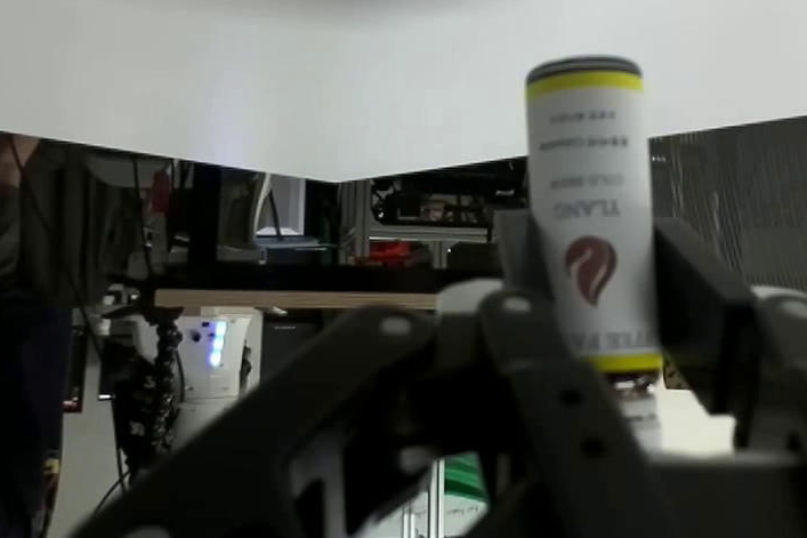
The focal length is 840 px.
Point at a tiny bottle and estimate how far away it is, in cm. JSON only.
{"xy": [591, 206], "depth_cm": 15.5}
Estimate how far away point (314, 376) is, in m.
0.108
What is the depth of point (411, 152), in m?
0.412
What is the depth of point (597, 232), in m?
0.154
